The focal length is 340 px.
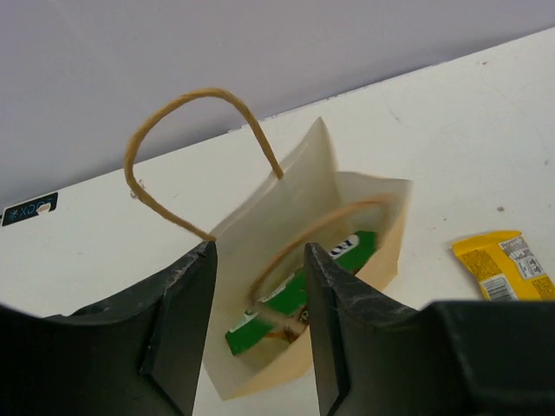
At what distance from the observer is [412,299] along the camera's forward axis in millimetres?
344

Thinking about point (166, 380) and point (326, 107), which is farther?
point (326, 107)

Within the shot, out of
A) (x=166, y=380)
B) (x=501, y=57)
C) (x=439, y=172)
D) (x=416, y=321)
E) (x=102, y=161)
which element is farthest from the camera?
(x=102, y=161)

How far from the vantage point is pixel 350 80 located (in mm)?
467

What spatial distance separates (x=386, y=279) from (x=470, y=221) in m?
0.112

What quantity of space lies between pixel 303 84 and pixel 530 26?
0.294m

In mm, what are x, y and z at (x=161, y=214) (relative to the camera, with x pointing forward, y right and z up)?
(472, -152, -4)

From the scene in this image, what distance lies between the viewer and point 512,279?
1.001 feet

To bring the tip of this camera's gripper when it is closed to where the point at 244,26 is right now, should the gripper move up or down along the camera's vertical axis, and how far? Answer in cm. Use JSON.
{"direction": "up", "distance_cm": 22.2}

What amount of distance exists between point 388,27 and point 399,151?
0.485 feet

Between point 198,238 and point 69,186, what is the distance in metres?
0.273

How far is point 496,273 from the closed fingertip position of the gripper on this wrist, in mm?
270

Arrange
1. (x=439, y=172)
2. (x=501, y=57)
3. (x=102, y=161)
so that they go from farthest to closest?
(x=102, y=161)
(x=501, y=57)
(x=439, y=172)

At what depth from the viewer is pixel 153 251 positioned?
45.8cm

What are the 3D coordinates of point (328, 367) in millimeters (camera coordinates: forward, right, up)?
(87, 15, -40)

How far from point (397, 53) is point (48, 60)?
418 mm

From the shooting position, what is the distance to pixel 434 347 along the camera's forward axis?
37mm

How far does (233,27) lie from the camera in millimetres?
375

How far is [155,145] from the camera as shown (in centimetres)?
52.0

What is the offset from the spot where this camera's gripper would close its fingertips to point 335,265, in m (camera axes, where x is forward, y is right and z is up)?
(-0.037, 0.027, -0.001)

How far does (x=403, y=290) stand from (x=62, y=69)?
44.9 cm

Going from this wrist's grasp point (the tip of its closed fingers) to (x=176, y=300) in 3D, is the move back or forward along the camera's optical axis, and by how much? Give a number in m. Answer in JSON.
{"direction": "back", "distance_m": 0.057}

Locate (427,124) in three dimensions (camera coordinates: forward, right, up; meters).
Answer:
(0.420, 0.195, 0.108)

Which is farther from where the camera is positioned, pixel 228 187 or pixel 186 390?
pixel 228 187

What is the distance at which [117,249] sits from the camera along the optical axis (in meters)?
0.477

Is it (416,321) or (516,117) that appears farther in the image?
(516,117)

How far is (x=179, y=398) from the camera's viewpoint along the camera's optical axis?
9.6cm
